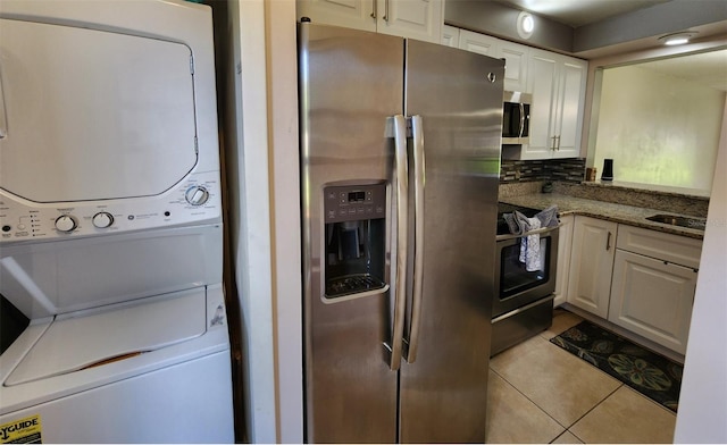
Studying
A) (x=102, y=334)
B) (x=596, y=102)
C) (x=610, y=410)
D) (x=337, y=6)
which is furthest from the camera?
(x=596, y=102)

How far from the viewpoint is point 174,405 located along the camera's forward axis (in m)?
1.04

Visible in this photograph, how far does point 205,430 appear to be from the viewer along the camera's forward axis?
1.10m

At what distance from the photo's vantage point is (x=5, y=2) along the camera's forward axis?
0.82 m

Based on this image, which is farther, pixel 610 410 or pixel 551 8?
pixel 551 8

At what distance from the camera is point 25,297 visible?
3.50 feet

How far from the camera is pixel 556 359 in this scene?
2.34 metres

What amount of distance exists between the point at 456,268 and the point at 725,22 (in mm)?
2394

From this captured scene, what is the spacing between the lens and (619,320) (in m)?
2.54

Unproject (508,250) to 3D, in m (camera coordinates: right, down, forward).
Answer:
(0.93, 0.18, 2.29)

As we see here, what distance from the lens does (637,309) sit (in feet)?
7.94

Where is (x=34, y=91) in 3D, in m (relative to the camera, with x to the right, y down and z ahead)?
(-0.81, -0.32, 0.88)

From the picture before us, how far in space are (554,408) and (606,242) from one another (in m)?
1.26

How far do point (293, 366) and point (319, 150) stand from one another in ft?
2.09

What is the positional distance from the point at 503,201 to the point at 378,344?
2.29 m

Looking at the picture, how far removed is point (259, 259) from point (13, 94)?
701 mm

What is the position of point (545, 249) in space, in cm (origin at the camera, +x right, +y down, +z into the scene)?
(129, 19, 254)

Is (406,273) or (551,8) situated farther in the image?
(551,8)

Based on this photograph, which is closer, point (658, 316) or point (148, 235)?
point (148, 235)

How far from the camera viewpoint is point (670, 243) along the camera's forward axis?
2.19m

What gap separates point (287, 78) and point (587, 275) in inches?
106

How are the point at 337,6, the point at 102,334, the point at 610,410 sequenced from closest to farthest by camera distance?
1. the point at 102,334
2. the point at 337,6
3. the point at 610,410

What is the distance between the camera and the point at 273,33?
2.98 feet
